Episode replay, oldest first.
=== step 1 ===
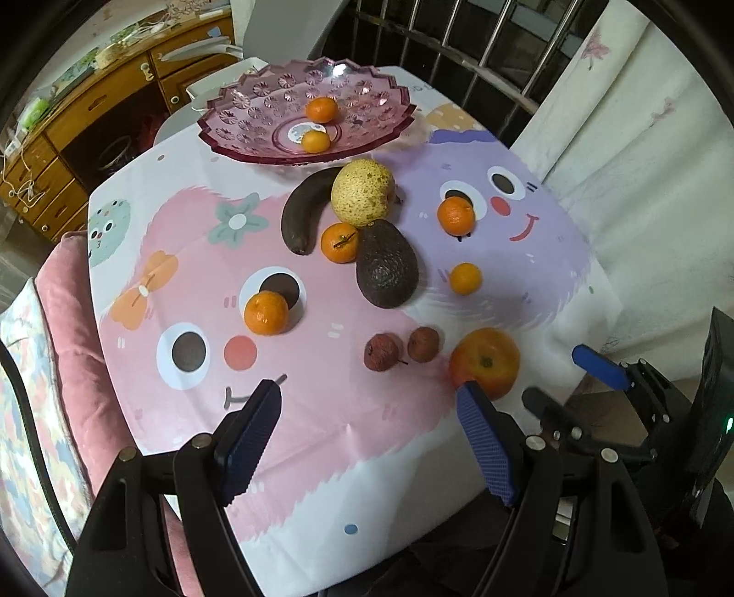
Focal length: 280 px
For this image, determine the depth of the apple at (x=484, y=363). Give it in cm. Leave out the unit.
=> 22.2
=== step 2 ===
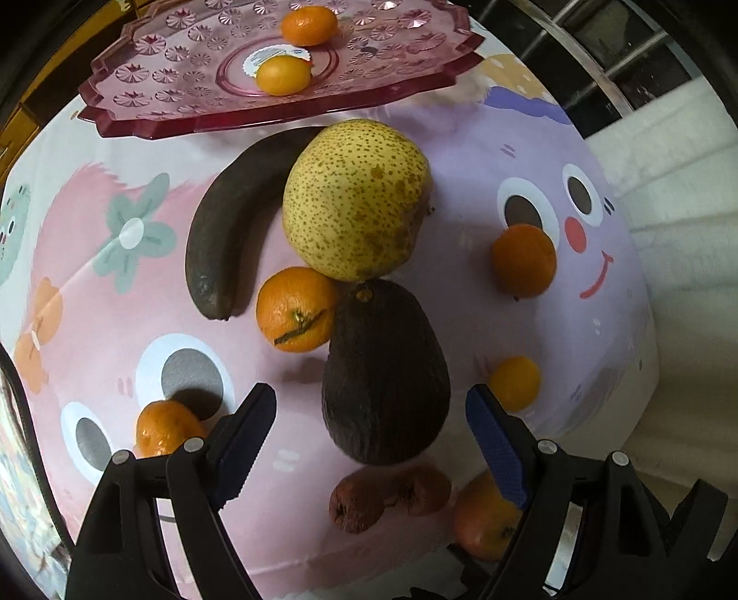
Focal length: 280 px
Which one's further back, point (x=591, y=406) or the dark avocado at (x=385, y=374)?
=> point (x=591, y=406)
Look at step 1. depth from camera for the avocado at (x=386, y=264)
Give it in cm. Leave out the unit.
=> 23.4
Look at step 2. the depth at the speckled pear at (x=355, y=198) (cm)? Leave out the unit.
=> 9.1
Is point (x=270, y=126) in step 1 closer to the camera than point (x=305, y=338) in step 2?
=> no
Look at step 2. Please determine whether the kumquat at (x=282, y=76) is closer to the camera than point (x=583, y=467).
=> no
